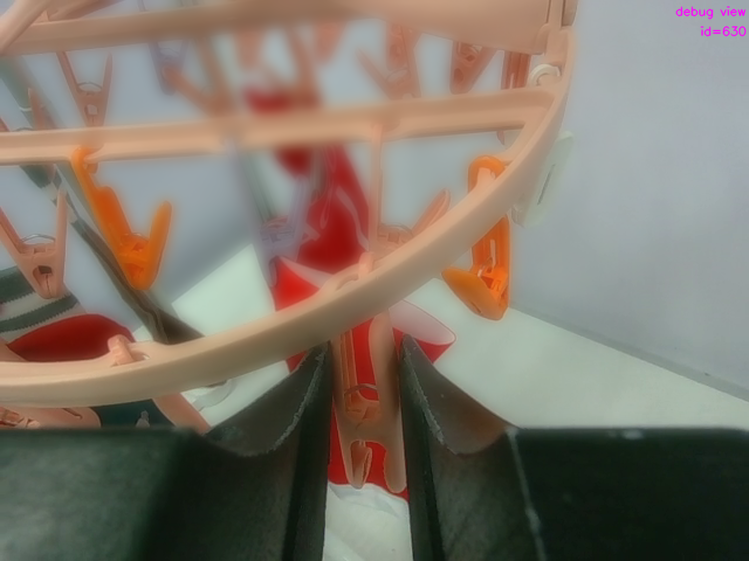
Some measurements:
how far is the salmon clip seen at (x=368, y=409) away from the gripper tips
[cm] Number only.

2.1

